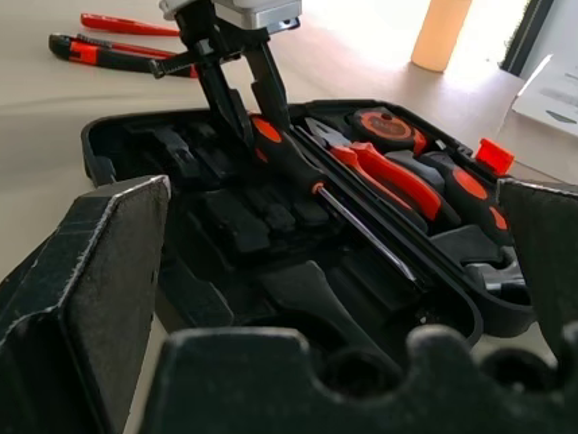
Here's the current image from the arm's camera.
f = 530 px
front-most of the surface at (554, 318), the surface at (356, 208): The surface at (554, 318).
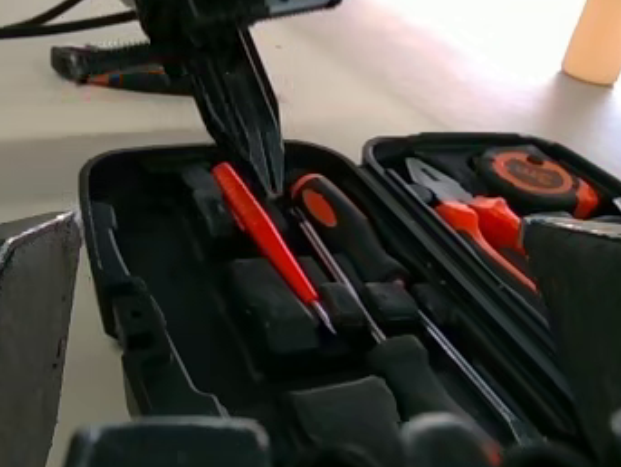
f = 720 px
front-most of the surface at (496, 60), the surface at (176, 261): The surface at (176, 261).
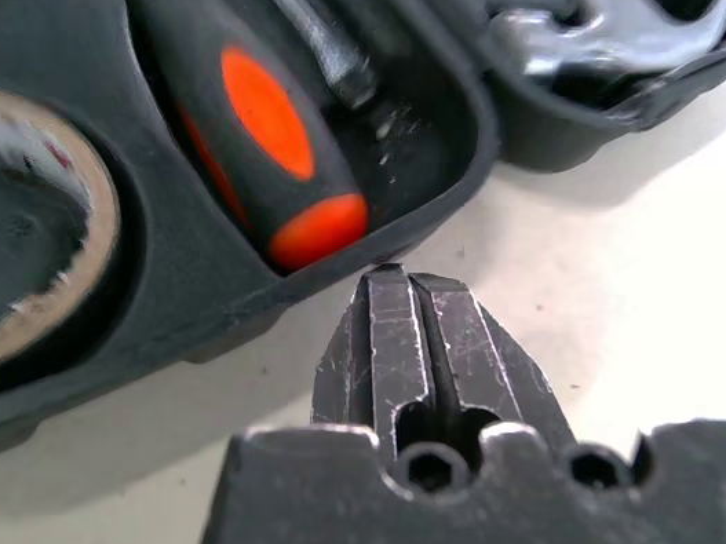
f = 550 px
front-most of the surface at (697, 137), the surface at (682, 57): The surface at (682, 57).
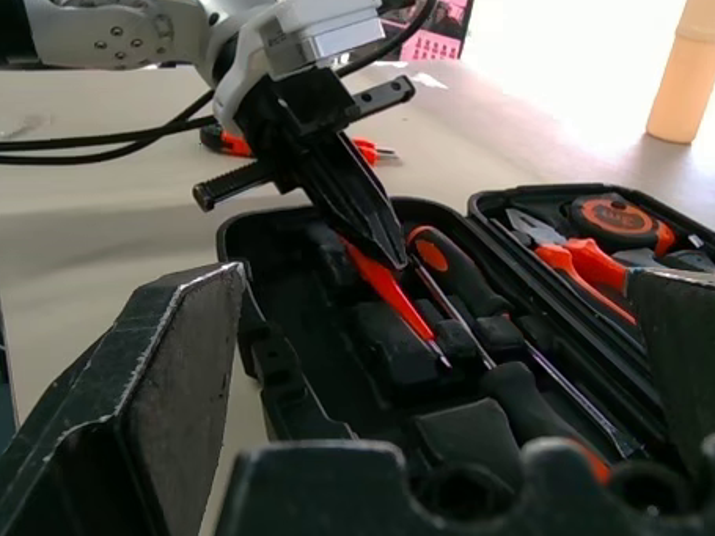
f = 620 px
front-most of the surface at (256, 112), the surface at (505, 129): The surface at (256, 112).
